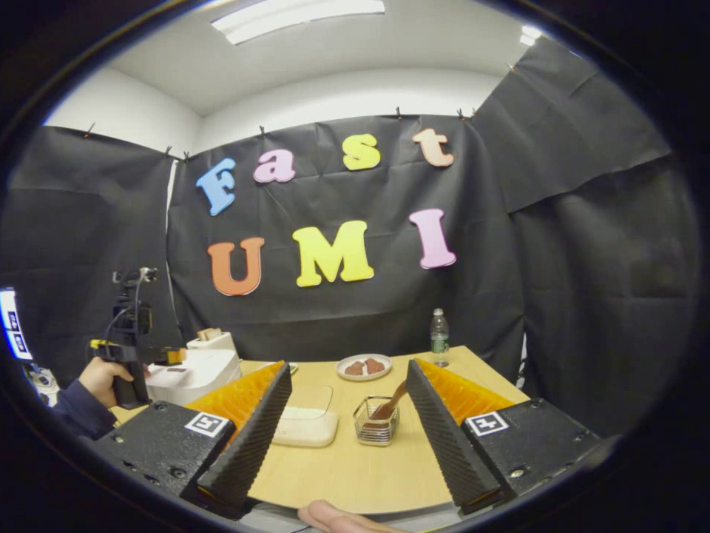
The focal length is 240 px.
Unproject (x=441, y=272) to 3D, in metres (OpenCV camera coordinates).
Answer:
(0.396, 0.027, 1.032)

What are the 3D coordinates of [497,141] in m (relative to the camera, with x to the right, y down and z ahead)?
(0.755, -0.745, 0.914)

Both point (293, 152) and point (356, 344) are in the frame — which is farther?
point (293, 152)

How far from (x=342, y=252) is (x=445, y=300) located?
543 millimetres

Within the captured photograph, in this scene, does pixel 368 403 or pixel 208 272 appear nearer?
pixel 368 403

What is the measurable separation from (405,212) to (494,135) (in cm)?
74.3

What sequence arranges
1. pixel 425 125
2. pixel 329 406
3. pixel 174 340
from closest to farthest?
pixel 329 406
pixel 174 340
pixel 425 125

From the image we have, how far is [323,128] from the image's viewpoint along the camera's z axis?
43.97 inches

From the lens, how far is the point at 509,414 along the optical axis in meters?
0.061

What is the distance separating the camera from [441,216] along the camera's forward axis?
41.04 inches

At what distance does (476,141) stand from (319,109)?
127.3cm

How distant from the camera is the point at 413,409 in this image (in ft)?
1.580

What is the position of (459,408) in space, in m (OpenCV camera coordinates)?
(0.051, 0.075, 0.086)

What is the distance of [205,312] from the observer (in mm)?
1025

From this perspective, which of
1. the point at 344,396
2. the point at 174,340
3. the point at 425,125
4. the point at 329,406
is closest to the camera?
the point at 329,406

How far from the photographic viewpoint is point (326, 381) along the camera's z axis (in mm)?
719

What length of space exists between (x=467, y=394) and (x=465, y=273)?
1044 millimetres

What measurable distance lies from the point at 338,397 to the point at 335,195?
0.974 metres

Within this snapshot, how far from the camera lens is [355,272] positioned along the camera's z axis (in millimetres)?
1063

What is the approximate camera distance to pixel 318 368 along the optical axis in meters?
0.849

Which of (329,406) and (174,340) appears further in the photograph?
(174,340)

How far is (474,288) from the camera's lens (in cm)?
102.4

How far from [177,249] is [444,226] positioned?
1388 mm
